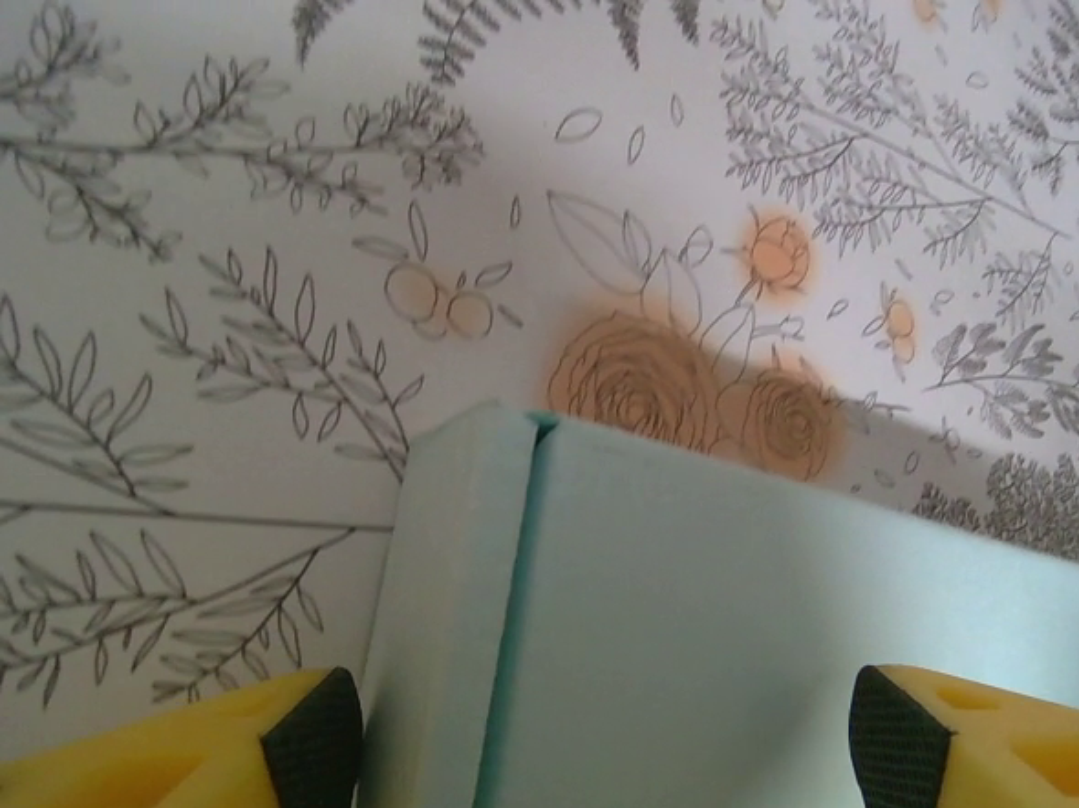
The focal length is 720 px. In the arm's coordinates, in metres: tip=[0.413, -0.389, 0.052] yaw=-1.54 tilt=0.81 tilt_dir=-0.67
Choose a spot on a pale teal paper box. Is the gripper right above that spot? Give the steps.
Pale teal paper box: pixel (628, 626)
Spot straight below the gripper: (605, 700)
Offset right in the image: about -0.001 m
Offset up in the image: about 0.010 m
Image right, in the arm's axes = (cos(yaw), sin(yaw)) = (cos(-1.54), sin(-1.54)) = (0.031, -1.000)
Image up, in the arm's axes = (-sin(yaw), cos(yaw)) = (1.000, 0.031)
Move = offset right * image right + offset up * image up = -0.001 * (0.031, -1.000) + 0.010 * (1.000, 0.031) = (0.010, 0.001) m
Goal = tip + move = (0.413, -0.389) + (0.010, 0.001) = (0.423, -0.388) m
Length of the move = sqrt(0.010^2 + 0.001^2) = 0.010 m
Lined up (within 0.02 m)? 0.010 < 0.02, so yes
